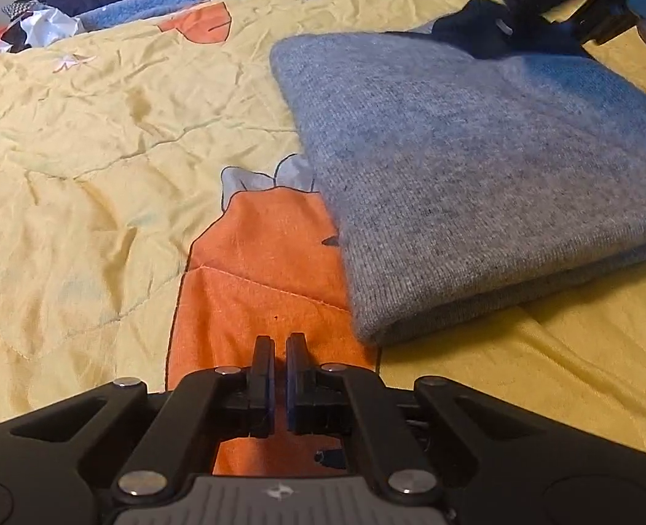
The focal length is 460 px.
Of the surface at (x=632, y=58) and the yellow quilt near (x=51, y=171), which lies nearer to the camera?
the yellow quilt near (x=51, y=171)
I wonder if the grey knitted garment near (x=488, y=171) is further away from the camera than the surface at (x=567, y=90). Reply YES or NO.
NO
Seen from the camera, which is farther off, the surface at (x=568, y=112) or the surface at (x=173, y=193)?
the surface at (x=173, y=193)
